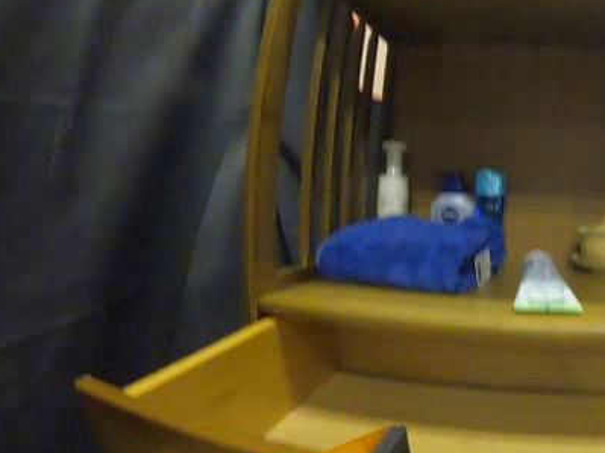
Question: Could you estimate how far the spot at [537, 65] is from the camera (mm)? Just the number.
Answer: 659

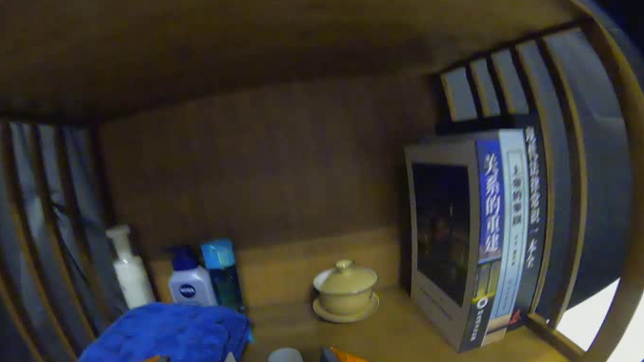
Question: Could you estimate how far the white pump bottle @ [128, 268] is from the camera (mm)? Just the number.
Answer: 362

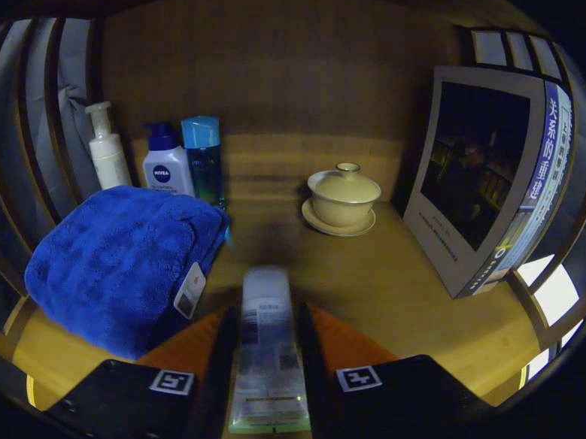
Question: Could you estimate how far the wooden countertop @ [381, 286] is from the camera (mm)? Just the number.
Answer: 233

